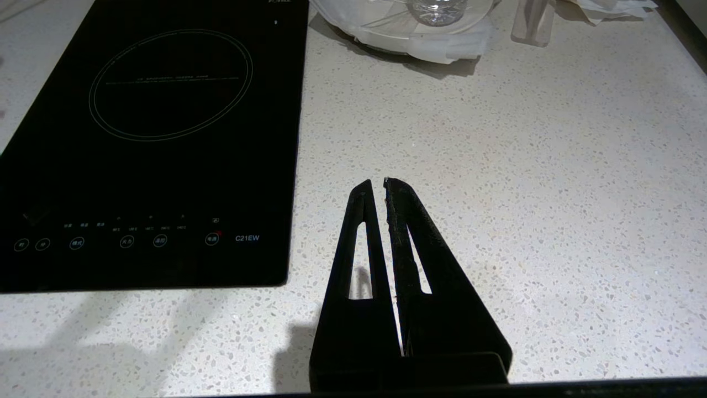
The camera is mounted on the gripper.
Q1. Tell me which of the point at column 634, row 365 and the point at column 235, row 45 is more distant from the lens. Use a full sentence.
A1. In this photo, of the point at column 634, row 365 and the point at column 235, row 45, the more distant one is the point at column 235, row 45.

Q2. Estimate the camera's range to the point at column 96, row 338. In inches, please. Use a full sentence.
A2. The point at column 96, row 338 sits 10.5 inches from the camera.

Q3. At what distance from the camera does the point at column 165, row 35 appear, in inches? Use a full sentence.
A3. The point at column 165, row 35 lies at roughly 17.5 inches from the camera.

Q4. quick q: the point at column 385, row 132 farther from cam than the point at column 273, row 369? (Y/N)
A4. Y

Q5. Find the depth of the point at column 598, row 173. In inches, please. Use a full sentence.
A5. The z-distance from the camera to the point at column 598, row 173 is 13.0 inches.

Q6. How far would I have to move to get from the point at column 273, row 369 to the point at column 96, row 338 in a straight line, in inches? Use a full sentence.
A6. The point at column 273, row 369 and the point at column 96, row 338 are 5.5 inches apart.

